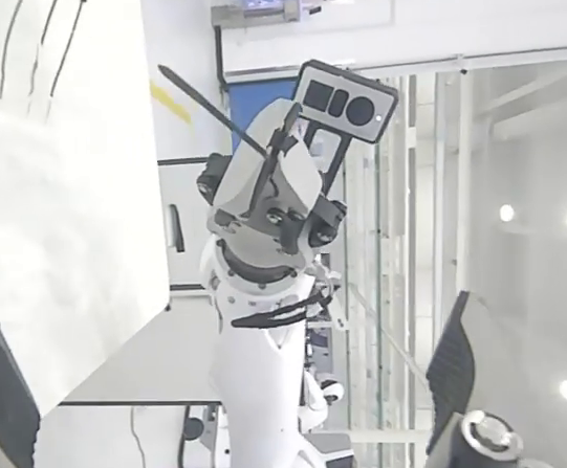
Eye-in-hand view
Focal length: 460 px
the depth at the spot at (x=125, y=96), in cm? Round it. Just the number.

52

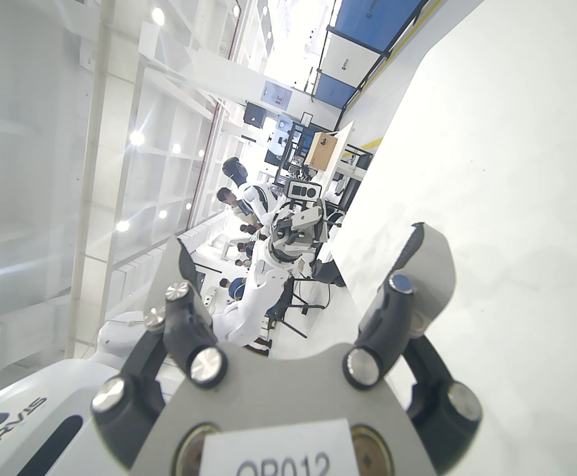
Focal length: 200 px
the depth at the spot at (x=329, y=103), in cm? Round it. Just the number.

442

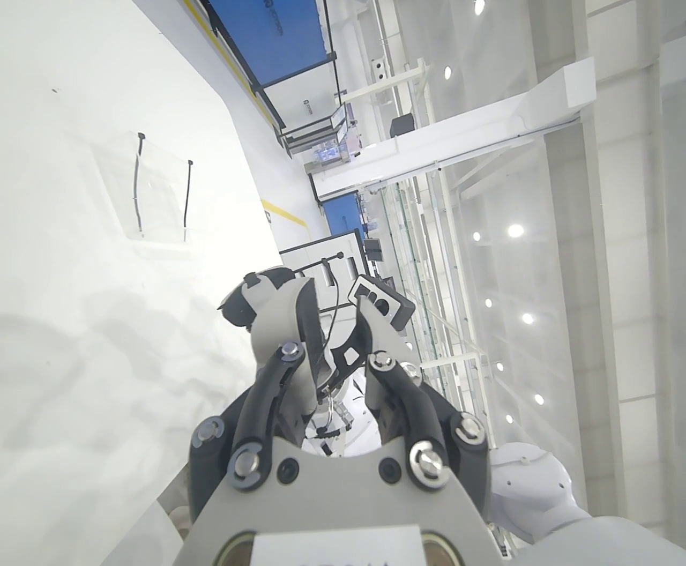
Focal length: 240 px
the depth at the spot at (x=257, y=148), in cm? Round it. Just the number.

168

